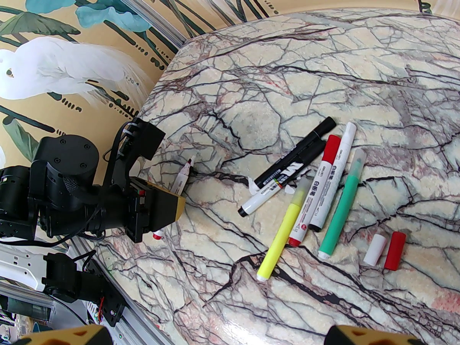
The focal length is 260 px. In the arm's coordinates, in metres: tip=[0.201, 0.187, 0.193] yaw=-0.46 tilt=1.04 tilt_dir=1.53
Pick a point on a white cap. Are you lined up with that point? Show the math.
White cap: pixel (378, 242)
Spot straight below the gripper: (330, 307)
Gap right in the picture ≈ 0.061 m
Gap up in the picture ≈ 0.056 m
Picture right, in the arm's axes = (cos(yaw), sin(yaw)) = (cos(-0.46), sin(-0.46)) = (0.896, -0.444)
Picture up, in the arm's axes = (-sin(yaw), cos(yaw)) = (0.444, 0.896)
Move = gap right × picture right + gap up × picture up = 0.061 × (0.896, -0.444) + 0.056 × (0.444, 0.896) = (0.080, 0.023) m
New position = tip + move = (0.201, 0.187) + (0.080, 0.023) = (0.281, 0.210) m
Length of the move = √(0.080² + 0.023²) = 0.083 m
Lined up (within 0.02 m)? 0.083 ≥ 0.02, so no
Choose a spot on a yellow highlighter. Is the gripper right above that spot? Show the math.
Yellow highlighter: pixel (274, 252)
Spot straight below the gripper: (330, 307)
Gap right in the picture ≈ -0.058 m
Gap up in the picture ≈ 0.070 m
Picture right, in the arm's axes = (cos(yaw), sin(yaw)) = (cos(-0.46), sin(-0.46)) = (0.896, -0.444)
Picture up, in the arm's axes = (-sin(yaw), cos(yaw)) = (0.444, 0.896)
Move = gap right × picture right + gap up × picture up = -0.058 × (0.896, -0.444) + 0.070 × (0.444, 0.896) = (-0.021, 0.088) m
New position = tip + move = (0.201, 0.187) + (-0.021, 0.088) = (0.180, 0.275) m
Length of the move = √((-0.021)² + 0.088²) = 0.090 m
Lined up (within 0.02 m)? 0.090 ≥ 0.02, so no
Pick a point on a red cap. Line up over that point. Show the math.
Red cap: pixel (334, 141)
Spot straight below the gripper: (330, 307)
Gap right in the picture ≈ 0.037 m
Gap up in the picture ≈ 0.190 m
Picture right, in the arm's axes = (cos(yaw), sin(yaw)) = (cos(-0.46), sin(-0.46)) = (0.896, -0.444)
Picture up, in the arm's axes = (-sin(yaw), cos(yaw)) = (0.444, 0.896)
Move = gap right × picture right + gap up × picture up = 0.037 × (0.896, -0.444) + 0.190 × (0.444, 0.896) = (0.118, 0.154) m
New position = tip + move = (0.201, 0.187) + (0.118, 0.154) = (0.319, 0.341) m
Length of the move = √(0.118² + 0.154²) = 0.194 m
Lined up to begin with (within 0.02 m)? 0.194 ≥ 0.02, so no
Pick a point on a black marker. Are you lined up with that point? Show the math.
Black marker: pixel (327, 124)
Spot straight below the gripper: (330, 307)
Gap right in the picture ≈ 0.035 m
Gap up in the picture ≈ 0.220 m
Picture right, in the arm's axes = (cos(yaw), sin(yaw)) = (cos(-0.46), sin(-0.46)) = (0.896, -0.444)
Picture up, in the arm's axes = (-sin(yaw), cos(yaw)) = (0.444, 0.896)
Move = gap right × picture right + gap up × picture up = 0.035 × (0.896, -0.444) + 0.220 × (0.444, 0.896) = (0.129, 0.182) m
New position = tip + move = (0.201, 0.187) + (0.129, 0.182) = (0.330, 0.369) m
Length of the move = √(0.129² + 0.182²) = 0.223 m
Lined up (within 0.02 m)? 0.223 ≥ 0.02, so no
